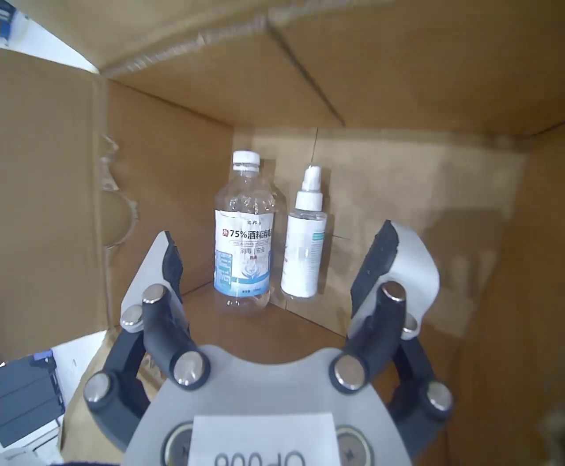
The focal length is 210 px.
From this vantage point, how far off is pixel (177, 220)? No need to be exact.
I'd say 23 centimetres.
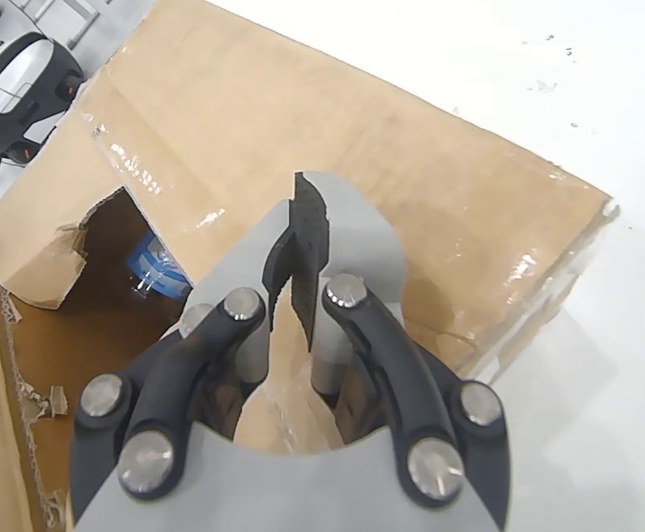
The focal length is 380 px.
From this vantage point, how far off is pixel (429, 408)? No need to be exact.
I'd say 7 centimetres.
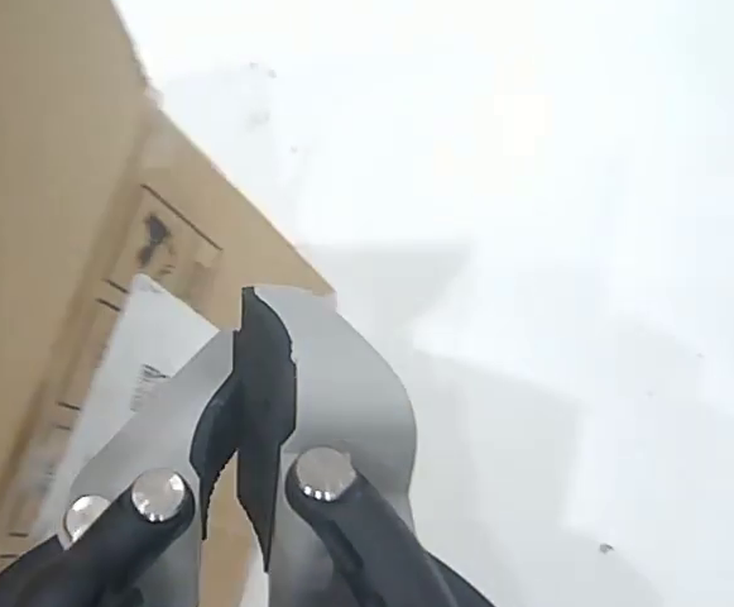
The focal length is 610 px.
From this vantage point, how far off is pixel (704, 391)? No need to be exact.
I'd say 25 centimetres.
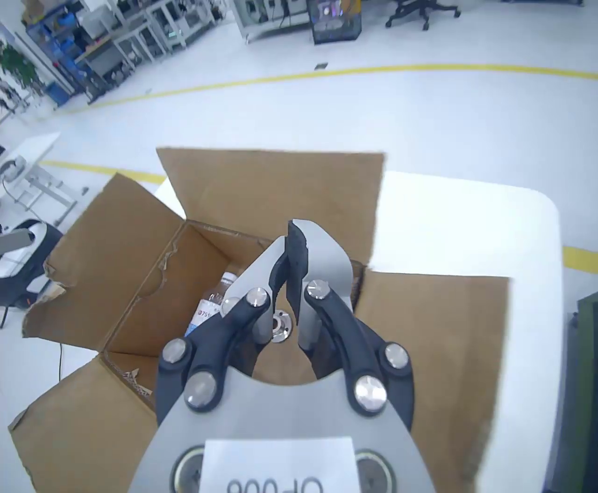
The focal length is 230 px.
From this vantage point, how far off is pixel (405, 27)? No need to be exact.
I'd say 190 centimetres.
